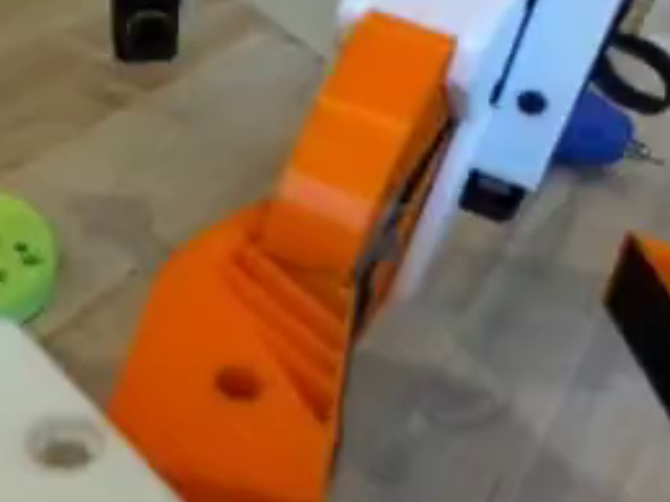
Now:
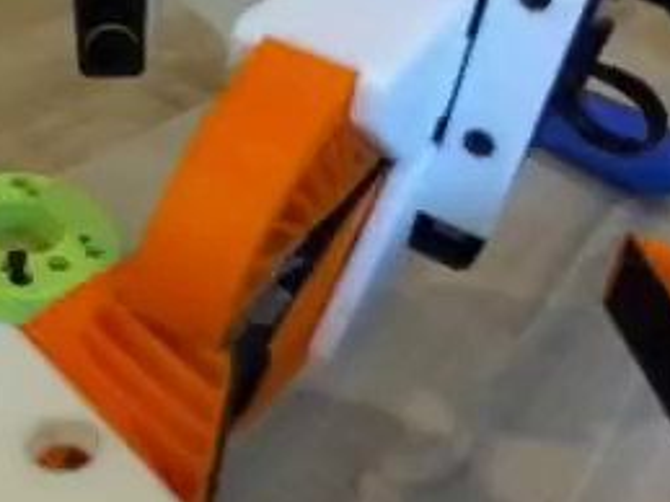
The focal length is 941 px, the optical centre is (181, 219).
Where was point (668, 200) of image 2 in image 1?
[604, 169]
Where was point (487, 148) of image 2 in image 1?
moved
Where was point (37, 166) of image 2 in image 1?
out of view
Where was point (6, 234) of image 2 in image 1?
out of view
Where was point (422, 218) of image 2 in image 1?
moved
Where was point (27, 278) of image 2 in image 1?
out of view
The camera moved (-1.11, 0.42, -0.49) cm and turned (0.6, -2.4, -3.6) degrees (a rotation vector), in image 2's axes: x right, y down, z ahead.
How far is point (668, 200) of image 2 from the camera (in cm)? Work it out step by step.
Same point in image 1: (604, 169)
Lens distortion: small
With the camera's turn undone = (604, 169) rotated by (-0.6, 2.4, 3.6) degrees = (654, 206)
Parallax in x = 654 − 668 = -14 px
Pixels from centre = 654 − 181 = 473 px
Depth = (focal length × move right − pixels from centre × move ahead) ÷ parallax = (941 × (-1.11) − 473 × (-0.49)) ÷ (-14) = (-1044.51 − (-231.77)) ÷ (-14) = -812.74 ÷ (-14) = 58.1 cm
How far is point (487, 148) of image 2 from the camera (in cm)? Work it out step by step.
Same point in image 1: it moved, so can't triangulate
Estimated depth ≈ 22.5 cm
